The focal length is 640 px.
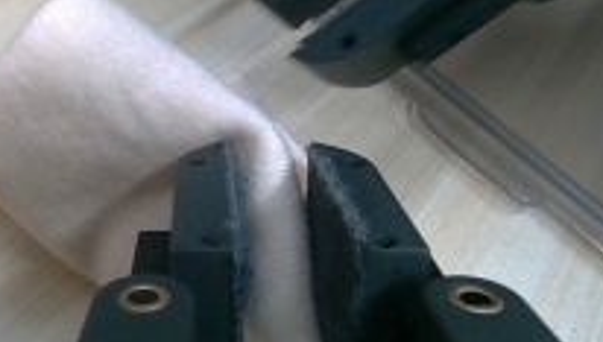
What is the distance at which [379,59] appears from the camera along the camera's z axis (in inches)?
5.07

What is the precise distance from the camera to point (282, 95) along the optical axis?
0.596 feet

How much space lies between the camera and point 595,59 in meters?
0.24

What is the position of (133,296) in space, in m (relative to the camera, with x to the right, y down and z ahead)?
(-0.018, 0.014, 0.067)

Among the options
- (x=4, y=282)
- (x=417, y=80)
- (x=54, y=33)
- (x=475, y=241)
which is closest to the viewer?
(x=54, y=33)

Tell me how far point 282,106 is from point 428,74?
0.170 ft

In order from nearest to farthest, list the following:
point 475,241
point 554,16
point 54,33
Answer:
point 54,33 → point 475,241 → point 554,16

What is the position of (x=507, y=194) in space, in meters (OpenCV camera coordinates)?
(0.058, 0.007, 0.192)

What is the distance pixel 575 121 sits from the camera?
0.22 m

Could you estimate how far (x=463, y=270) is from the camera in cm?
17.2

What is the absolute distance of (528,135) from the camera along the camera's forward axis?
20.7 cm

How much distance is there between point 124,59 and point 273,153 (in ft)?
0.09

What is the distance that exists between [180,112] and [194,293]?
0.100 feet

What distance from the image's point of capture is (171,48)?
0.10 meters

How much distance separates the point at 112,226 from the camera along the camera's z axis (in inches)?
4.08

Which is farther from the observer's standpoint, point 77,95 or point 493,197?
point 493,197

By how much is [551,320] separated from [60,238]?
128 mm

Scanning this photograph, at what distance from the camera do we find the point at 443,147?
19.3 cm

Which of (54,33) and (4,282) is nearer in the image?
(54,33)

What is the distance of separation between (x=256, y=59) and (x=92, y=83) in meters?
0.10

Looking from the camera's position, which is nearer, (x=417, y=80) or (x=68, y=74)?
(x=68, y=74)

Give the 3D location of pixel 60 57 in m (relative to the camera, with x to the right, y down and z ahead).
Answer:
(-0.036, -0.017, 0.090)
